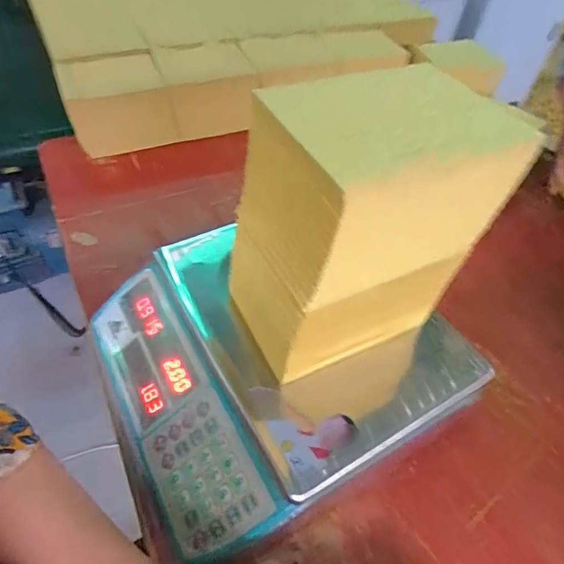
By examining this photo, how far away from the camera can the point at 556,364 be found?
1.799 ft

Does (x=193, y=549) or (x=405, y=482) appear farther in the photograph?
(x=405, y=482)

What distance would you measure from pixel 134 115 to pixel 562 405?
2.420 ft

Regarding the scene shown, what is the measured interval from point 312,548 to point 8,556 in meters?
0.239

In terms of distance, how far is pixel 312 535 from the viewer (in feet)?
1.289

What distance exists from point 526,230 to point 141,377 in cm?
60.9

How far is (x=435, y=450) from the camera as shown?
17.64 inches

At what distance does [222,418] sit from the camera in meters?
0.384

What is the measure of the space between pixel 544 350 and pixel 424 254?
1.080 feet

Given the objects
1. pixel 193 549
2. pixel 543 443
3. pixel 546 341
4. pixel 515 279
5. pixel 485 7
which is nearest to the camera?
pixel 193 549

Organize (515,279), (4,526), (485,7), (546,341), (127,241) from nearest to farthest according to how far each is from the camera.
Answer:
(4,526)
(546,341)
(515,279)
(127,241)
(485,7)

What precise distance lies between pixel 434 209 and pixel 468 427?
0.266 meters

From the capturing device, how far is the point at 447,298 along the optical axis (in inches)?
21.77

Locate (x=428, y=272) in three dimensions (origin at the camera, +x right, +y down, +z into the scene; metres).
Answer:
(0.121, -0.008, 0.359)

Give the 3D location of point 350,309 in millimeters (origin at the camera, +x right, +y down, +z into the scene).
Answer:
(54, 22, 340)

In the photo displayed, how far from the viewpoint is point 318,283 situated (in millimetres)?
291

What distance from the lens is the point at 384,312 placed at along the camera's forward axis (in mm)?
373

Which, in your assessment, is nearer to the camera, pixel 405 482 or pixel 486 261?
pixel 405 482

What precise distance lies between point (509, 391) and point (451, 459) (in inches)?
4.72

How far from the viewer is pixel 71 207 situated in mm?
801

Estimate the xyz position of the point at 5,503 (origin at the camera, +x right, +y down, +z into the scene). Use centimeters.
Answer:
(-18.9, 15.2, 29.6)

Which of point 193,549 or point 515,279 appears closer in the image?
point 193,549

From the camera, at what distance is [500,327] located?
0.564 meters
